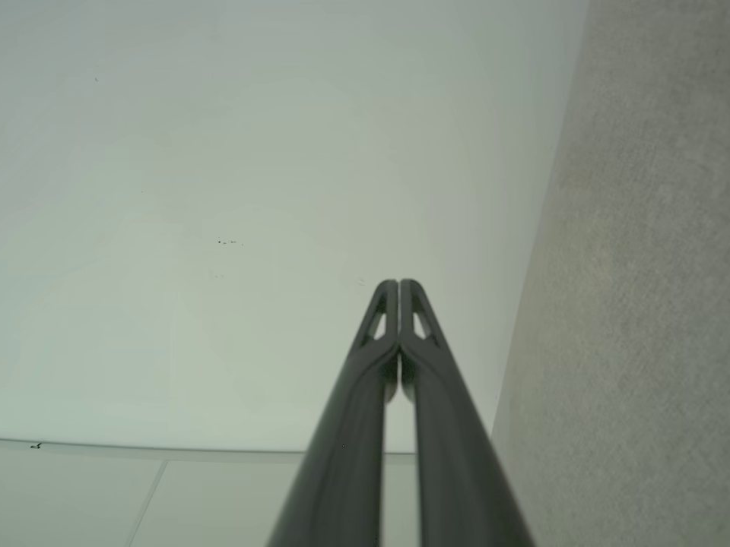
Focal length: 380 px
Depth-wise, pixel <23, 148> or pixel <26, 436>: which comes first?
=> pixel <23, 148>
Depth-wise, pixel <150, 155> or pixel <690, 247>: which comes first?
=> pixel <690, 247>
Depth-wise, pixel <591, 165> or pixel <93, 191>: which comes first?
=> pixel <591, 165>
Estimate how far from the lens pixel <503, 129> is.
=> 51 centimetres
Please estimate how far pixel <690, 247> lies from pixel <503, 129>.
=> 40 centimetres
